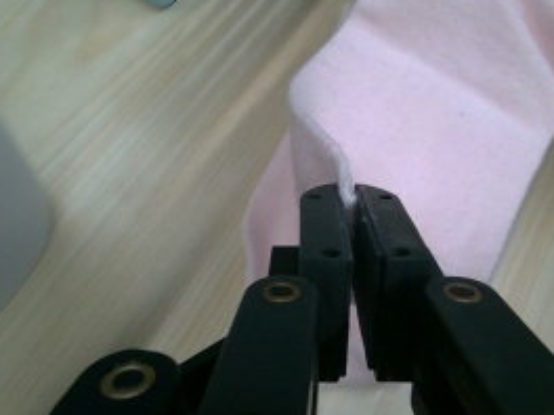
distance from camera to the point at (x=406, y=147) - 5.3 in.
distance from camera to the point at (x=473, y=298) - 2.7 in.
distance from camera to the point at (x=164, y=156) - 6.9 in.
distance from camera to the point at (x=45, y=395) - 5.6 in.
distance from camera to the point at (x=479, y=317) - 2.5 in.
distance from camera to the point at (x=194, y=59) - 7.5 in.
